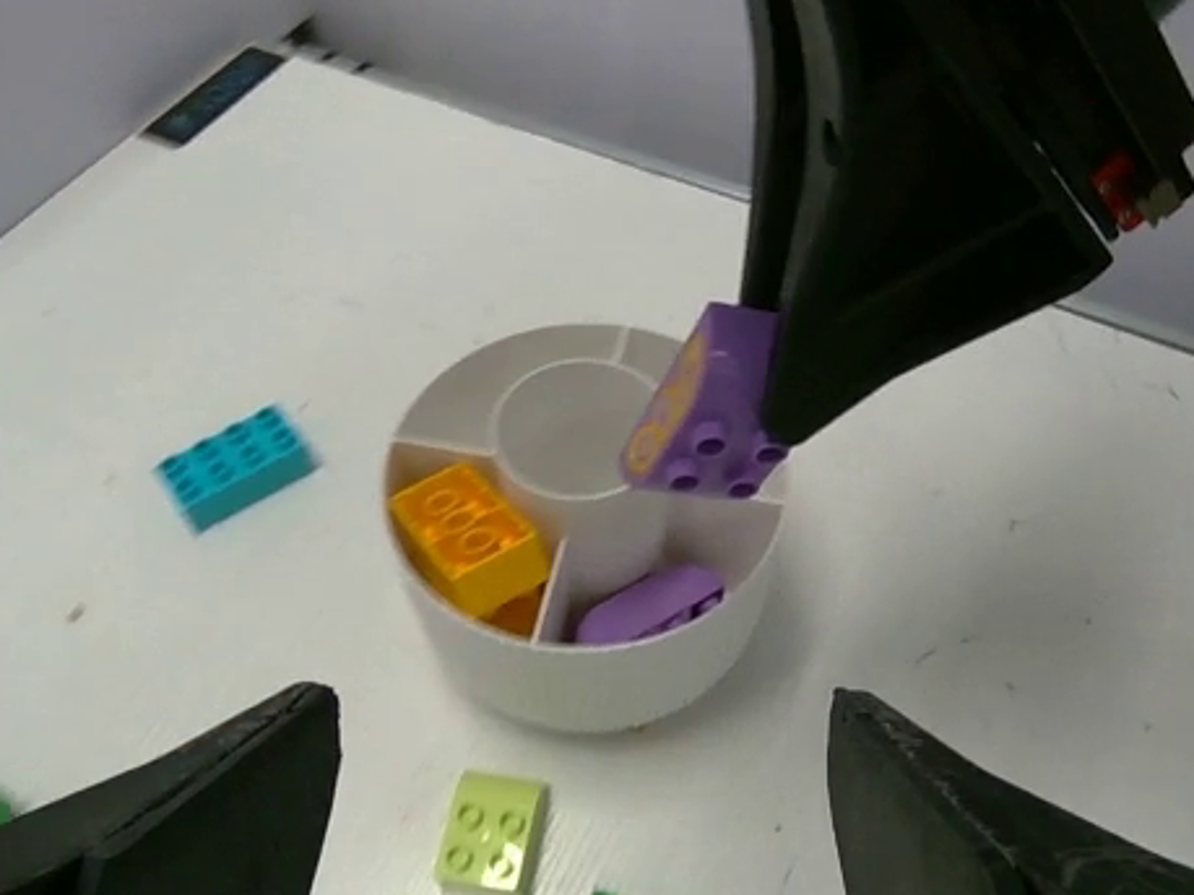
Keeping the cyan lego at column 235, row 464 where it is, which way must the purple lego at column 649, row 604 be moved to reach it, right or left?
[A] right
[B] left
B
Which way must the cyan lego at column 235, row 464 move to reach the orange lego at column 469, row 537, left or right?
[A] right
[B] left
A
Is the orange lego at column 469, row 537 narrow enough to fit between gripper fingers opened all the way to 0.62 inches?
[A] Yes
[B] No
B
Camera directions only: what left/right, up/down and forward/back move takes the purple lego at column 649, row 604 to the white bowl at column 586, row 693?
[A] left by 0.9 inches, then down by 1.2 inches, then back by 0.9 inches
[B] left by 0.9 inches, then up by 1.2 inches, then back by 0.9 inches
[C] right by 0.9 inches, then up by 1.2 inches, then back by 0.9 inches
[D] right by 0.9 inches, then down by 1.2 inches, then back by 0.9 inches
A
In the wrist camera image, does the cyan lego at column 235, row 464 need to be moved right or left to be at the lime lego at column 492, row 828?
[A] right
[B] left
A
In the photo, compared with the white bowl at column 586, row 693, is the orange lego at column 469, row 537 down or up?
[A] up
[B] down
A
